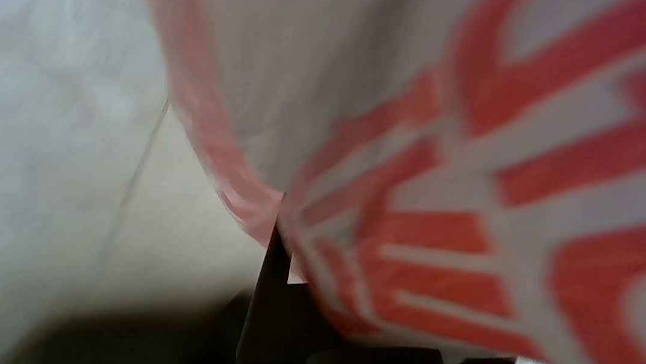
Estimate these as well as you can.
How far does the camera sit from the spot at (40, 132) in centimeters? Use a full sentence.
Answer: Relative to the camera, the spot at (40, 132) sits at a depth of 34.9 centimeters.
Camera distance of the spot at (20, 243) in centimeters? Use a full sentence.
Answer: From the viewpoint of this photo, the spot at (20, 243) is 42.6 centimeters away.
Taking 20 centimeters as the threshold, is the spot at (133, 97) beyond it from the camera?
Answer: Yes.
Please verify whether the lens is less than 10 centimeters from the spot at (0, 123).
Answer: No.
